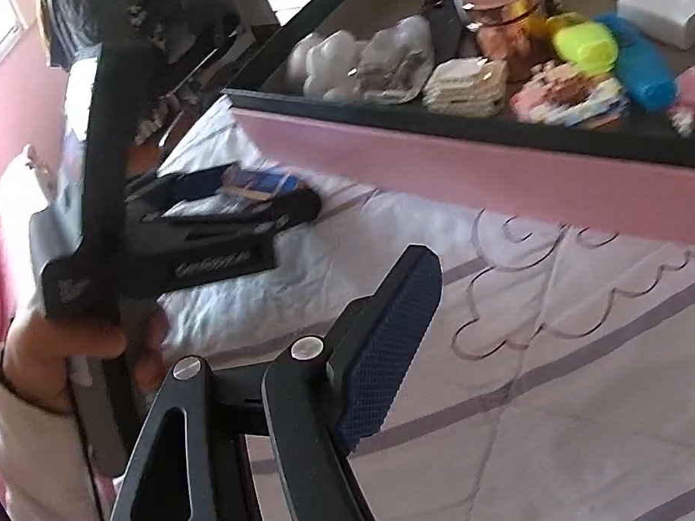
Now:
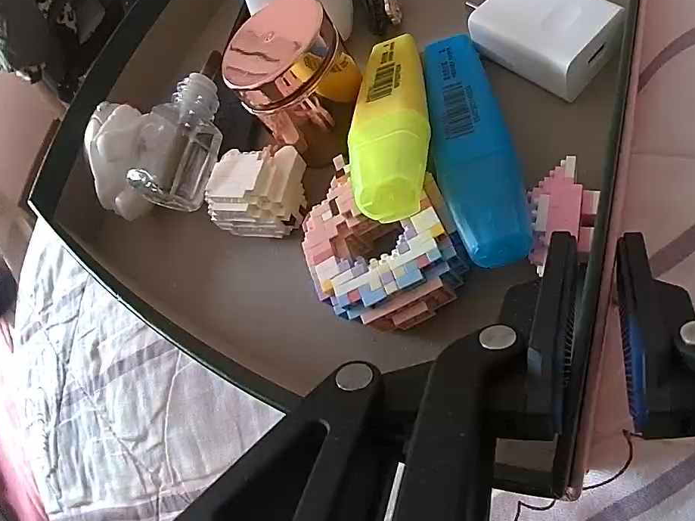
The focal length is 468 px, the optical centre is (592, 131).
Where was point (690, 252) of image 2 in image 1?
out of view
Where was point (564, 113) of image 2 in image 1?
[682, 55]
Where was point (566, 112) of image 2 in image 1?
[683, 55]
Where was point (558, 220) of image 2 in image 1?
[687, 95]
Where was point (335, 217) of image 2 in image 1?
[545, 85]
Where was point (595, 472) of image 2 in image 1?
out of view
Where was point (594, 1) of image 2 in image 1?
out of view
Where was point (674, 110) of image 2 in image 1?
out of view
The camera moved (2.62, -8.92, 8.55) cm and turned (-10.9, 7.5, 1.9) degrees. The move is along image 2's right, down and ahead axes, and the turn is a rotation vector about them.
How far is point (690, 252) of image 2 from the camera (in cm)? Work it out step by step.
Same point in image 1: out of view, so can't triangulate
Depth ≈ 14.4 cm
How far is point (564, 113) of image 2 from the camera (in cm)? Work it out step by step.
Same point in image 1: (682, 55)
Lens distortion: small
Without the rotation = (682, 55) rotated by (10.9, -7.5, -1.9) degrees = (618, -41)
Parallax in y = -41 − 113 = -154 px
Pixels from centre = -41 − 131 = -172 px
Depth = (focal length × move down − pixels from centre × move ahead) ÷ parallax = (468 × (-8.92) − (-172) × 8.55) ÷ (-154) = (-4174.56 − (-1470.6)) ÷ (-154) = -2703.96 ÷ (-154) = 17.6 cm
